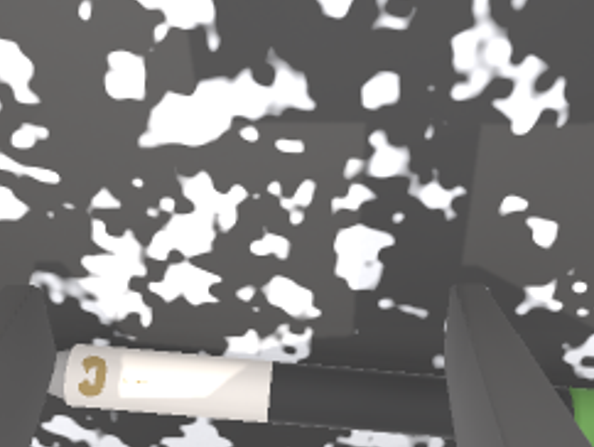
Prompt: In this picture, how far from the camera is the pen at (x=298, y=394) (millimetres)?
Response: Close to 119 millimetres.

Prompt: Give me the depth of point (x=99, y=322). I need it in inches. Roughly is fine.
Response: That's 5 inches.

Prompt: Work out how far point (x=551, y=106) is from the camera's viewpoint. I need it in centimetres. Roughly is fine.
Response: Roughly 10 centimetres.

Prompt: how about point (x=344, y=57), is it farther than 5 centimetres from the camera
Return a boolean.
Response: True

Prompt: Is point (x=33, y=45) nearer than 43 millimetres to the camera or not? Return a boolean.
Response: False

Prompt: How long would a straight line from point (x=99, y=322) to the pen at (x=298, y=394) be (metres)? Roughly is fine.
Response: Around 0.03 metres.

